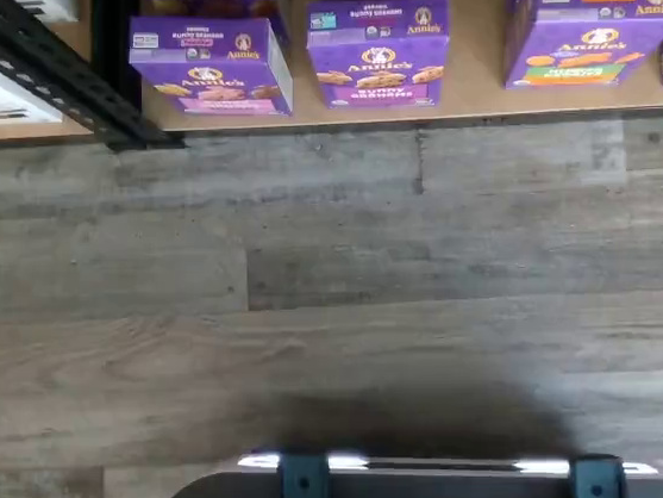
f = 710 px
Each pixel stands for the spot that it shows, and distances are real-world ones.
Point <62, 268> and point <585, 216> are 0.700 m apart.
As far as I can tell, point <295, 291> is 0.951 m from the camera.
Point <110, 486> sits 0.943 m from the camera.
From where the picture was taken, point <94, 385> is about 0.962 m away.
